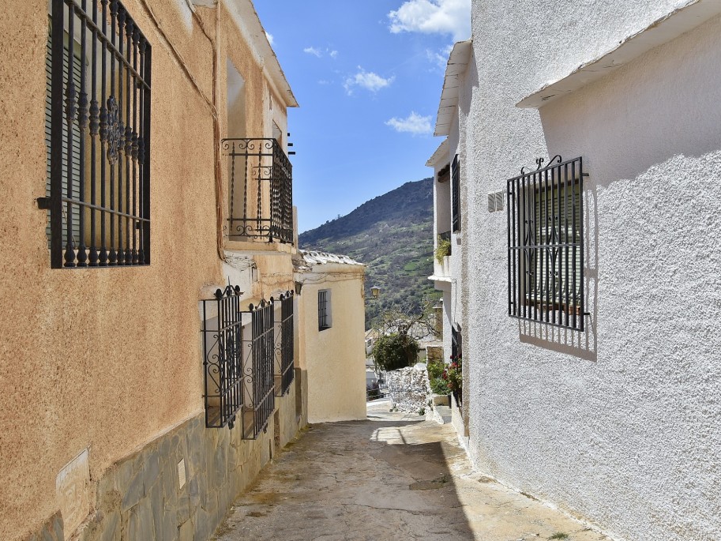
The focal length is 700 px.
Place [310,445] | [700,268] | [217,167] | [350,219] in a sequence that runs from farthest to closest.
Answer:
[350,219] → [310,445] → [217,167] → [700,268]

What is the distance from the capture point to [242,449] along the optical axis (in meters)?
7.20

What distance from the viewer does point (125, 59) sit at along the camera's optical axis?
3.94 meters

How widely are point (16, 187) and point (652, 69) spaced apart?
3.80 meters

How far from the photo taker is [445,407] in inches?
546

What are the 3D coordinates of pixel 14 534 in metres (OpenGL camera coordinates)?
(-1.33, -1.01, -2.70)

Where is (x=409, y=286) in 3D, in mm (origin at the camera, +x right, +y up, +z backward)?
(3167, -1022, -44977)

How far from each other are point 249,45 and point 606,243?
16.1 ft

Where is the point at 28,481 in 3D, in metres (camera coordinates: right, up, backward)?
(-1.34, -0.85, -2.83)

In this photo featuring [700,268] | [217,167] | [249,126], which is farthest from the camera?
[249,126]

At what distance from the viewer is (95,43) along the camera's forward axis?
339 centimetres

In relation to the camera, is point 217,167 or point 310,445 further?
point 310,445

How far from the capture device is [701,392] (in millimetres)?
4008

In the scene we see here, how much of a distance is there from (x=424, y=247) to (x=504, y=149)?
1747 inches

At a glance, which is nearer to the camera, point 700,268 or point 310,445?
point 700,268

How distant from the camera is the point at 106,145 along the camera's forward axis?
12.5 ft

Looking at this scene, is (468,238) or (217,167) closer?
(217,167)

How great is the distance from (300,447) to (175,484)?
564 centimetres

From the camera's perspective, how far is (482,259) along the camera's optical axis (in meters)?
7.58

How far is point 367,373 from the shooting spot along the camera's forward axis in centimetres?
3491

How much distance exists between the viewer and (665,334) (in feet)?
14.3

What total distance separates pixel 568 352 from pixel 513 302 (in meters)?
1.00

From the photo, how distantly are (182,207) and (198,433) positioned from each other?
179 centimetres
